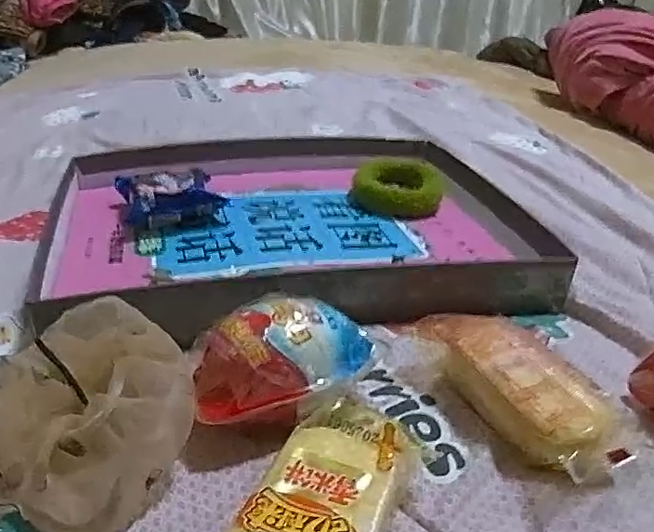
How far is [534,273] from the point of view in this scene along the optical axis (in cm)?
31.9

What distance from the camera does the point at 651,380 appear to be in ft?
0.738

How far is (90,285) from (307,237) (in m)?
0.140

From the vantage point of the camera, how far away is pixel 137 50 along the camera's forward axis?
1.390 m

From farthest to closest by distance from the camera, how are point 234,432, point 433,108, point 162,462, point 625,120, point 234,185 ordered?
1. point 625,120
2. point 433,108
3. point 234,185
4. point 234,432
5. point 162,462

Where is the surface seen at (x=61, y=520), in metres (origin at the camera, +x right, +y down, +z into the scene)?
(-0.084, 0.075, 0.153)

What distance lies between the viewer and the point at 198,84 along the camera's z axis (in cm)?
79.4

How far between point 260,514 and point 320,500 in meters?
0.018

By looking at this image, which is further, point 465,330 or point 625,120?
point 625,120

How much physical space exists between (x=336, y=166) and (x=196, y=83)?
0.407 m

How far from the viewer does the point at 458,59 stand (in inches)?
60.87

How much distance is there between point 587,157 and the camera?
63.6cm

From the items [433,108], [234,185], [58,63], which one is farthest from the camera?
[58,63]

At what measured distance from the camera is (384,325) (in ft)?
0.979

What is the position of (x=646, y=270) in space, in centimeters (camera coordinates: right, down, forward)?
(23.4, -1.1, 38.1)

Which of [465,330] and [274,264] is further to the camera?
[274,264]

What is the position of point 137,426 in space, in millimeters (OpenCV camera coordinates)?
(-62, 50, 175)

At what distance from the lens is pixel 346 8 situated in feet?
8.388

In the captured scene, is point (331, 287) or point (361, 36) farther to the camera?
point (361, 36)

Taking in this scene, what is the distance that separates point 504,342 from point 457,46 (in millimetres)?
2944

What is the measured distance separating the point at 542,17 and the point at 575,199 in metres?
2.953

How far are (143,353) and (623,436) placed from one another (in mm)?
181

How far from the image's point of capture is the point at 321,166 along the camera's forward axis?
494mm
